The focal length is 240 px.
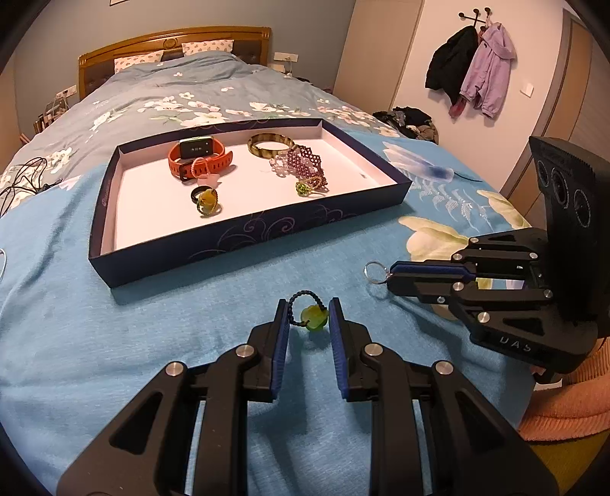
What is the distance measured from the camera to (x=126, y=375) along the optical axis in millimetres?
88

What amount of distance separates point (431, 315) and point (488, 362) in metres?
0.073

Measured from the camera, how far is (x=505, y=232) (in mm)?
136

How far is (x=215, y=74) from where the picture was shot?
1.153m

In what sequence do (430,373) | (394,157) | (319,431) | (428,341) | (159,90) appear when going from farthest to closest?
(159,90) → (394,157) → (428,341) → (319,431) → (430,373)

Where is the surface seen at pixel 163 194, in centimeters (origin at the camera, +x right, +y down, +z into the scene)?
(-13.9, -5.0, 19.2)

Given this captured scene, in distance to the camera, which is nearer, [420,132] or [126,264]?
[126,264]

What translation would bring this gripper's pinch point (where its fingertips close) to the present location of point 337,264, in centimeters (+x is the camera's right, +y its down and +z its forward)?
(2.3, -2.1, 4.6)

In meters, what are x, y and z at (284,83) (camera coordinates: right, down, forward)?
(-0.130, -0.895, 1.070)

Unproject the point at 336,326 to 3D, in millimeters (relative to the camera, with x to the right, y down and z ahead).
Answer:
(12, 35, 99)

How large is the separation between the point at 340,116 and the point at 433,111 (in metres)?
1.176

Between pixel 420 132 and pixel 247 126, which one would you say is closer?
pixel 247 126

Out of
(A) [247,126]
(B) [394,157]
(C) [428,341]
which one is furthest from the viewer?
(B) [394,157]

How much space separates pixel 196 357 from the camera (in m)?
0.110

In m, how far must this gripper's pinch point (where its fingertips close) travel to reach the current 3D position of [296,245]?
0.063

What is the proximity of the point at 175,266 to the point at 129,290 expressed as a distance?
0.039 metres

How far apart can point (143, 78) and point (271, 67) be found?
1.286 m

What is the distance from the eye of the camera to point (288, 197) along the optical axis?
8.71 inches

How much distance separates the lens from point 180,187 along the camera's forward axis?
0.667 feet

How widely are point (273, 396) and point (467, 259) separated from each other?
5.71 inches

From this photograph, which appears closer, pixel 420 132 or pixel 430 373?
pixel 430 373

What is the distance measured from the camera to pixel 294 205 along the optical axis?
0.165m

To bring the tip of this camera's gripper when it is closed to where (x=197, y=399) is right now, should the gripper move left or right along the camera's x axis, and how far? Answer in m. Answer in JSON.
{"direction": "left", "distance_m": 0.038}

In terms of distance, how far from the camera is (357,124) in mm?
730

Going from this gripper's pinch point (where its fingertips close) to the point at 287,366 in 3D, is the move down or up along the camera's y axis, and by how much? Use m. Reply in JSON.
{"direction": "down", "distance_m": 0.033}

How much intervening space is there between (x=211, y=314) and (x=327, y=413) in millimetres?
88

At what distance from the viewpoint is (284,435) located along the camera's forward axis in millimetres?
91
